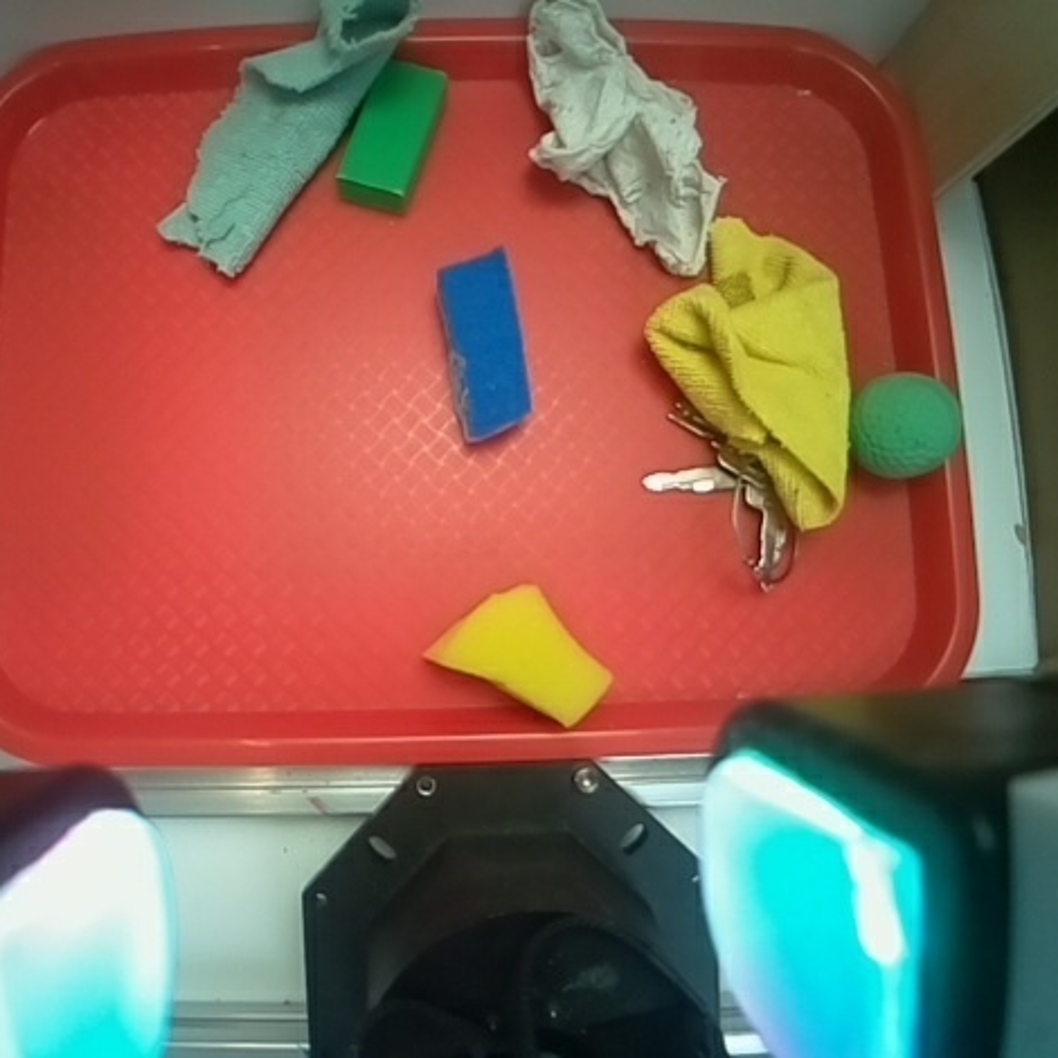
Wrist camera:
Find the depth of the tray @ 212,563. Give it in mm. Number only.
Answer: 285
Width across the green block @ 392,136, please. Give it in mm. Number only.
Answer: 31
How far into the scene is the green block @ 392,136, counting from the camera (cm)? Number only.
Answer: 29
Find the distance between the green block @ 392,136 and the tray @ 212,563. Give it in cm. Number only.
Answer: 18
